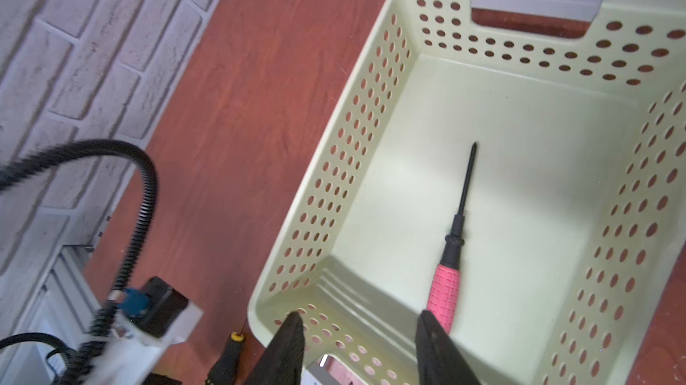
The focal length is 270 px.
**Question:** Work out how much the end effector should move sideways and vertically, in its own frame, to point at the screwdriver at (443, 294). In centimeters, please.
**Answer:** Shift 6.2 cm right and 9.0 cm down.

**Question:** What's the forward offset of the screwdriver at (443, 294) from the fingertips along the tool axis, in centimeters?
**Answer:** 9.3 cm or so.

